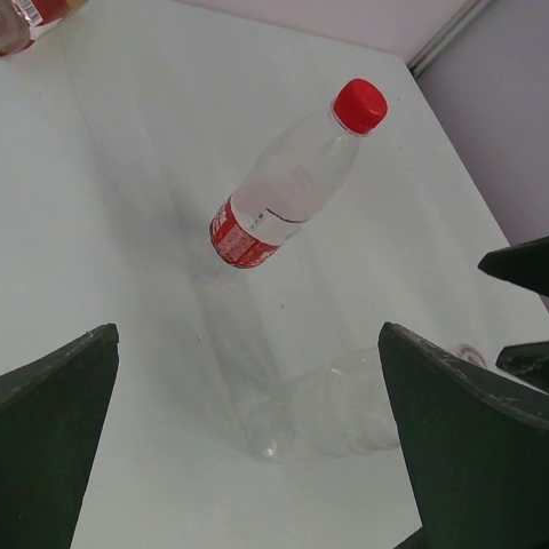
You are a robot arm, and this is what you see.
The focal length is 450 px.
> Sweeping your eyes across from the right edge, would the bright red cap near (359,108) be seen before or after the midpoint?
before
> Gripper shoves the bright red cap near (359,108) sideways, camera view: which way does it go, right or left?
right
